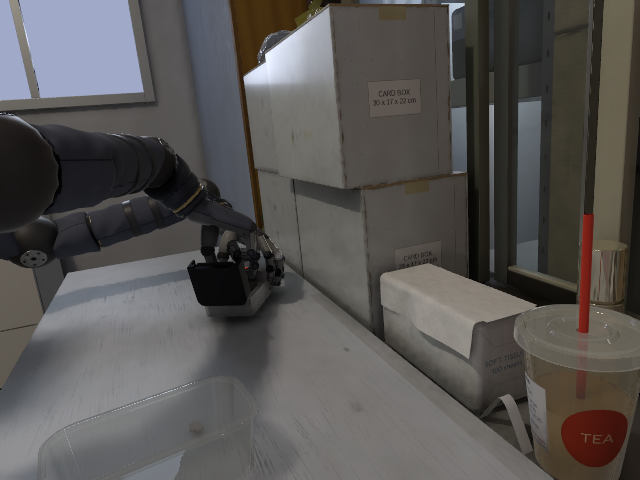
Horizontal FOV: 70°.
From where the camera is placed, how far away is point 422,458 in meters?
0.39

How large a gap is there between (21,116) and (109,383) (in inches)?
66.04

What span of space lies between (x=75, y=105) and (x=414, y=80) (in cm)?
169.0

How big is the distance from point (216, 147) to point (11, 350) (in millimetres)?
981

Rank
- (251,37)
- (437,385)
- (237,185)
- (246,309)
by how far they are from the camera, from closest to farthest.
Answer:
(437,385), (246,309), (251,37), (237,185)

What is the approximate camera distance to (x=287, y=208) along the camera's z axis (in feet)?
3.07

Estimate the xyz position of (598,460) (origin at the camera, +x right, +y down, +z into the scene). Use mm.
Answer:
(220, 174, 358)

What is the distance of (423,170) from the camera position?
631 millimetres

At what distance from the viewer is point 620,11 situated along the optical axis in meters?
0.44

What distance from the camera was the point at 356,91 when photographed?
0.57 m

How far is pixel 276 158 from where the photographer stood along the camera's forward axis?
0.93m

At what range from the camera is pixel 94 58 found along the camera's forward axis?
1.84 metres

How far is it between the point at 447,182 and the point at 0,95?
6.087ft

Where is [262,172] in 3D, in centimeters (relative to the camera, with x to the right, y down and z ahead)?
(-13.7, -16.1, 108.4)

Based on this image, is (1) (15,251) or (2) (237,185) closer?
(1) (15,251)

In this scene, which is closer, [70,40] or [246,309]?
[246,309]

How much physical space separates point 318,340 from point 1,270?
133.1 centimetres

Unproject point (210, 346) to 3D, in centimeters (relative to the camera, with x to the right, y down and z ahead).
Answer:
(-15.2, 14.8, 63.1)

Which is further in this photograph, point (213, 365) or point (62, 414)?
point (213, 365)

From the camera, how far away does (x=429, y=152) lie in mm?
629

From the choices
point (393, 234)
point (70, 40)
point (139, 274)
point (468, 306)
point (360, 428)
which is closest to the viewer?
point (360, 428)

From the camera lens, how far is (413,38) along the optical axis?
588 millimetres

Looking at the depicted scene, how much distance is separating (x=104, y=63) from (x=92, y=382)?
1684 millimetres
